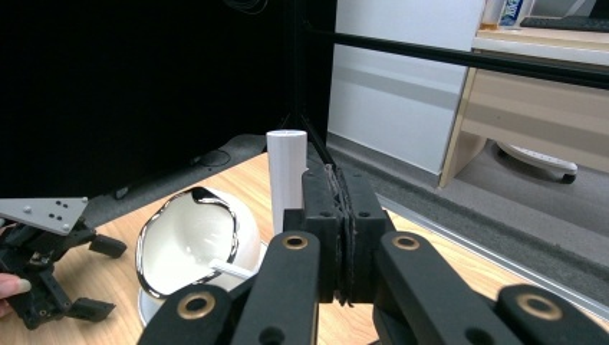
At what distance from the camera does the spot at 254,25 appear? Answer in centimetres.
It's about 166.0 cm away.
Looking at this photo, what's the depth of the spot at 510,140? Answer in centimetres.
Somewhere near 130.5 cm.
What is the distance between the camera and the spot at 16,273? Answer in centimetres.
30.3 cm or so.
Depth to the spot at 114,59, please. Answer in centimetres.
126.3 cm.
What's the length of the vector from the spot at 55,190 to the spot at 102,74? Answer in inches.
About 21.1 in.
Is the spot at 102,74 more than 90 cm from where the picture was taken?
yes
